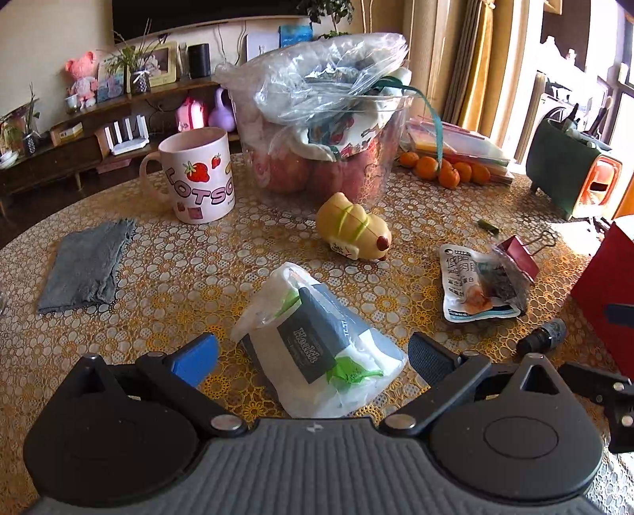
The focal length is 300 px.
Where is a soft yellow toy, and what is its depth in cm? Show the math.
Pixel: (355, 233)
Opposite edges: (319, 209), (386, 253)
Apparent size = sqrt((386 - 319)^2 + (253 - 209)^2) = 80 px
Physical size ≈ 7.4 cm
Distance from the camera = focal length * physical size / apparent size = 300 * 7.4 / 80 = 27.8 cm
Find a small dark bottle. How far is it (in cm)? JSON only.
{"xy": [547, 336], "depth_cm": 18.9}
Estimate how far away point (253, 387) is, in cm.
19.1
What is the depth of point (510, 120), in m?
1.231
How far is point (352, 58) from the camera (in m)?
0.275
